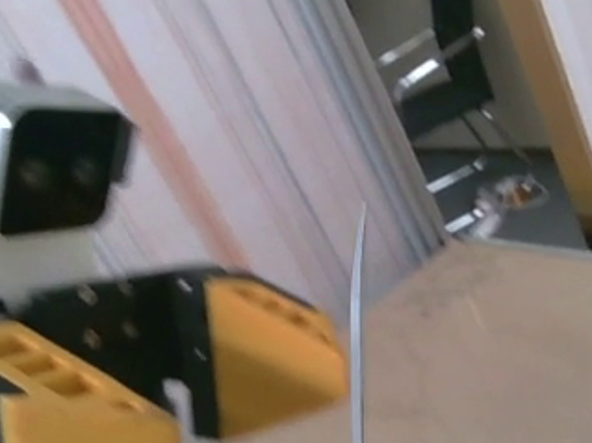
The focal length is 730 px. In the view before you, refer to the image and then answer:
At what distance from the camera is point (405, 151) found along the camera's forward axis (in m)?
0.934

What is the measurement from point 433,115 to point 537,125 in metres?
0.423

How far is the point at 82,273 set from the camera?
0.835 feet

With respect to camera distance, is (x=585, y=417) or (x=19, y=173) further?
(x=585, y=417)

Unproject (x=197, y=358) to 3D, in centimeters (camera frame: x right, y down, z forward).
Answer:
(-3.5, 5.0, 26.6)

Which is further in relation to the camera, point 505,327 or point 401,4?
point 401,4

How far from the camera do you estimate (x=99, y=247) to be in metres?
0.791

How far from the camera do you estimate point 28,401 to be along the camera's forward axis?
0.552ft

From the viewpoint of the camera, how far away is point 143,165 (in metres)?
0.803

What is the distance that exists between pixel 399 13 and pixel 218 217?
2.579 meters

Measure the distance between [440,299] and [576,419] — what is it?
28.0 cm

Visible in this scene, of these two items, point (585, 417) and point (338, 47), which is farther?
point (338, 47)

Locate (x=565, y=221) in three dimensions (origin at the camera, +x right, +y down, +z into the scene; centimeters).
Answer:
(94.6, 0.0, 249.6)

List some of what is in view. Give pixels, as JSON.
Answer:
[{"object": "card", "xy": [359, 347]}]

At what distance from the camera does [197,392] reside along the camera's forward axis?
0.268m

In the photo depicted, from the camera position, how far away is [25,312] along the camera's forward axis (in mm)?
233

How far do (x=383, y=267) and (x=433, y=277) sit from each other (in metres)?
0.095

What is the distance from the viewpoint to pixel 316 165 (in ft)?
2.942
